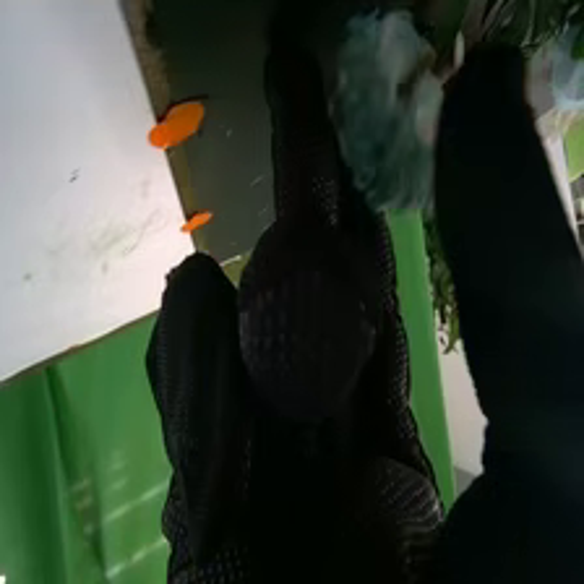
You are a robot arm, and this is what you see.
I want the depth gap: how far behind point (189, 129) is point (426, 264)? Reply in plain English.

Close to 1.346 metres.

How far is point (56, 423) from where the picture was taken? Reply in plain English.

It's 1.175 metres away.

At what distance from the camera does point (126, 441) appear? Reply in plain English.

About 1.216 metres from the camera.

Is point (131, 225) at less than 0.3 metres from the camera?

Yes.

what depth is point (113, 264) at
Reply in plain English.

The camera is 0.195 metres from point (113, 264).

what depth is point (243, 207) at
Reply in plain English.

Its depth is about 0.208 metres.

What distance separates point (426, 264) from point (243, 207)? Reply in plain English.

~1.436 metres

